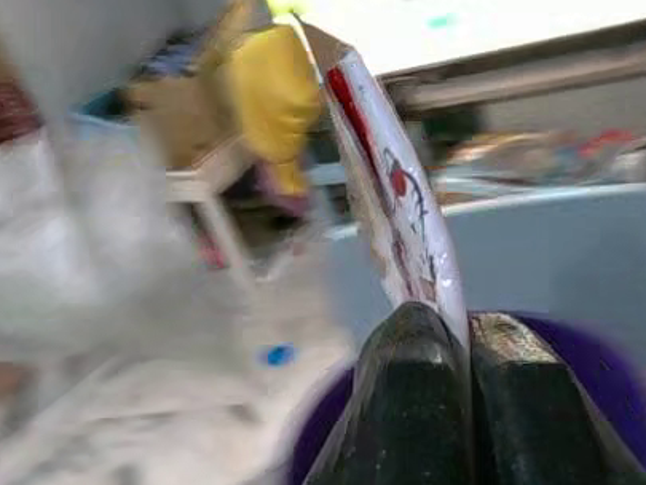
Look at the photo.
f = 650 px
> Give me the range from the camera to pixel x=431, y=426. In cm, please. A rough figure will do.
Depth: 6 centimetres.
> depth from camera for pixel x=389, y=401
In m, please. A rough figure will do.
0.06 metres, roughly.
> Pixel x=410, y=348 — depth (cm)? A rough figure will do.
Its depth is about 7 centimetres.
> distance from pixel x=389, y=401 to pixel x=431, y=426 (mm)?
My estimate is 5 millimetres.
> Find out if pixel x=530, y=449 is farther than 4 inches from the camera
No.
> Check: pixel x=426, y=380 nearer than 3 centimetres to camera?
No.
